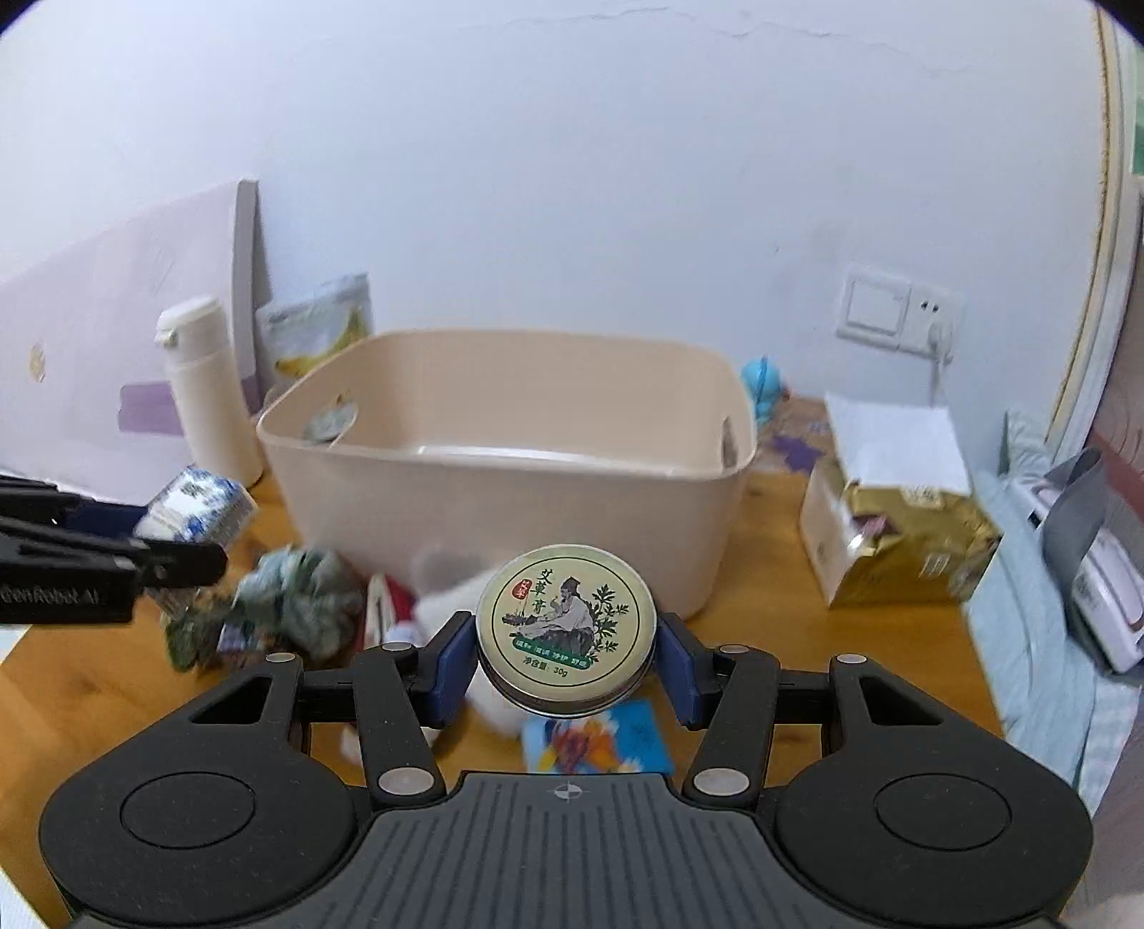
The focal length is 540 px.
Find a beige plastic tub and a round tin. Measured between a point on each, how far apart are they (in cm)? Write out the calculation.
Beige plastic tub: pixel (609, 424), depth ≈ 44.6 cm
Round tin: pixel (565, 620), depth ≈ 13.5 cm
Gap across the image ≈ 10.2 cm
Depth gap = 44.6 − 13.5 = 31.1 cm
Straight-line distance = √(gap across the image² + depth gap²) = √(10.2² + 31.1²) = 32.7 cm
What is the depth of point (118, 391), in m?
0.699
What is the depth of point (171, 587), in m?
0.148
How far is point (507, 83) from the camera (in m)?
0.473
